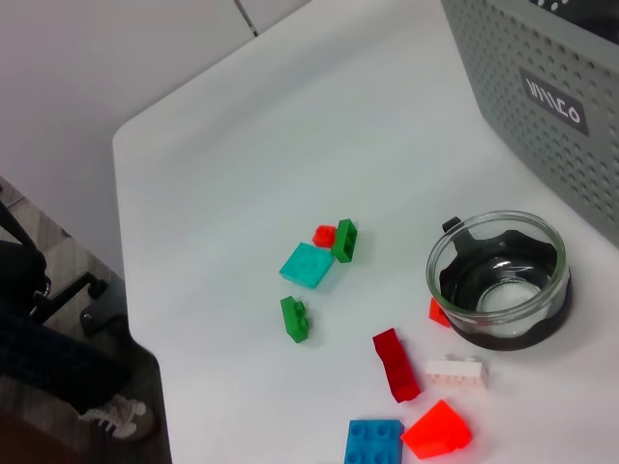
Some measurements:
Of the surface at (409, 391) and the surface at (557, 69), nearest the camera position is the surface at (557, 69).
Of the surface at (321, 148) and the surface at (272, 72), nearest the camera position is the surface at (321, 148).
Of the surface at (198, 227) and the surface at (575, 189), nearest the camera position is the surface at (575, 189).
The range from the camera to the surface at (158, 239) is 57.8 centimetres.
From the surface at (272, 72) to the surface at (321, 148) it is 18.8 centimetres.
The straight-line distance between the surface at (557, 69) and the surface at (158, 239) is 41.0 centimetres.
